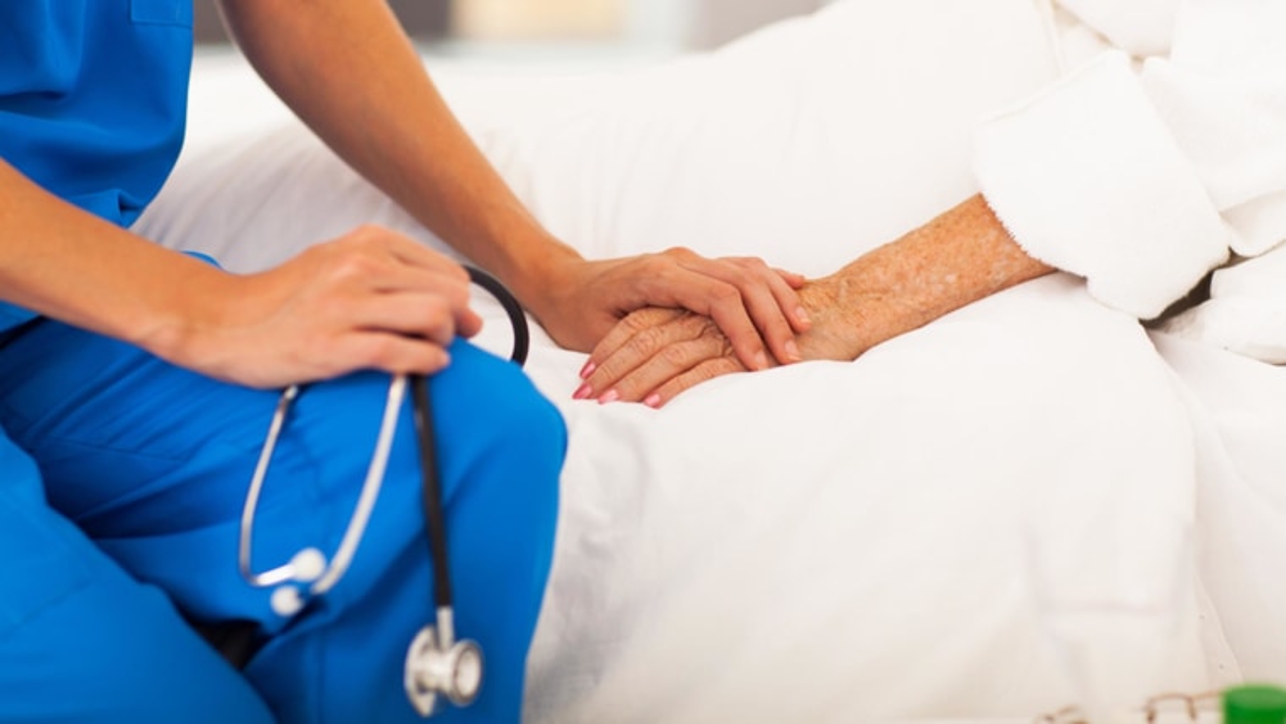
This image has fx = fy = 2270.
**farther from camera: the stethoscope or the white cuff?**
the white cuff

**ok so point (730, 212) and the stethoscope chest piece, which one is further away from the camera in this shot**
point (730, 212)

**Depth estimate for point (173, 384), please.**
126 cm

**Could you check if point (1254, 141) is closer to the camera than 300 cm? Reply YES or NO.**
YES

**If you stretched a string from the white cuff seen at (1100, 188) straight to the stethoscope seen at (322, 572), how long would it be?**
58 cm

